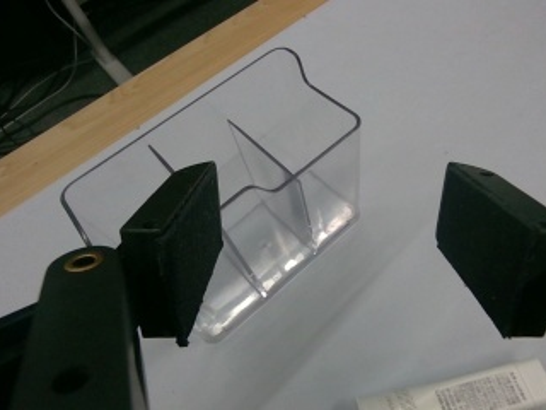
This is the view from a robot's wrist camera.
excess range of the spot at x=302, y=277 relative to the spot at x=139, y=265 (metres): 0.155
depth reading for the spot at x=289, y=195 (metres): 0.171
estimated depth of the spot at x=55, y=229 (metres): 0.295
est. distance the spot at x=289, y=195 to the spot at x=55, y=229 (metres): 0.214
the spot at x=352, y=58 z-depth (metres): 0.332
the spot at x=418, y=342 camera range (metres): 0.197
